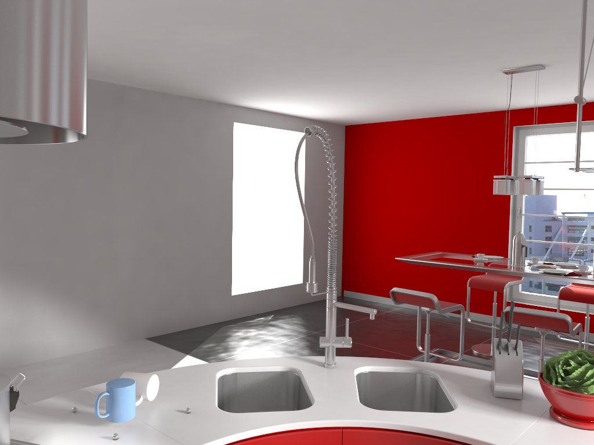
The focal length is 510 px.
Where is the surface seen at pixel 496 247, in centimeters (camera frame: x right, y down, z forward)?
(244, 30, 629)

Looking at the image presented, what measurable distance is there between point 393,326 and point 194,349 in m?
2.39

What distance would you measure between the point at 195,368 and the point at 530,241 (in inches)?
207

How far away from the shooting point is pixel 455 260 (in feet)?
14.6

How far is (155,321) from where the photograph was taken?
550cm

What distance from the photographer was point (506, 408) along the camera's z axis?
164 centimetres

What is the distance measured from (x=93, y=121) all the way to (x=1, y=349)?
219cm

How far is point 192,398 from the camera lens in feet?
5.48

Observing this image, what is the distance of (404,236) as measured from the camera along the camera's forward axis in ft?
23.5

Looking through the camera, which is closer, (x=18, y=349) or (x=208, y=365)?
(x=208, y=365)

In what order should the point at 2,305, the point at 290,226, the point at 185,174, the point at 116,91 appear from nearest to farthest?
1. the point at 2,305
2. the point at 116,91
3. the point at 185,174
4. the point at 290,226

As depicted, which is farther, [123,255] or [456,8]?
[123,255]

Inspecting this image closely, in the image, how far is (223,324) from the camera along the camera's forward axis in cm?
605

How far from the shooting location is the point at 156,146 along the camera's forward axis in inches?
213

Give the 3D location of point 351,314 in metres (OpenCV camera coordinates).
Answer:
(0.71, 1.20, 6.70)

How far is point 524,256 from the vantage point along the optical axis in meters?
4.13

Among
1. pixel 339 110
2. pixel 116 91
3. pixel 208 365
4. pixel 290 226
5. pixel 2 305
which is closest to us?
pixel 208 365

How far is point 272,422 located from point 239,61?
127 inches

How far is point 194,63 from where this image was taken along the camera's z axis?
4194 millimetres

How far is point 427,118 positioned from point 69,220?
4590 millimetres

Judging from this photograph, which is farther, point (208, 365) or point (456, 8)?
point (456, 8)

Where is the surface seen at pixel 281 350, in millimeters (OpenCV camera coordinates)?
(-158, 1268, 5100)

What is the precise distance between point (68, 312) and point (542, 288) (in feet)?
17.0
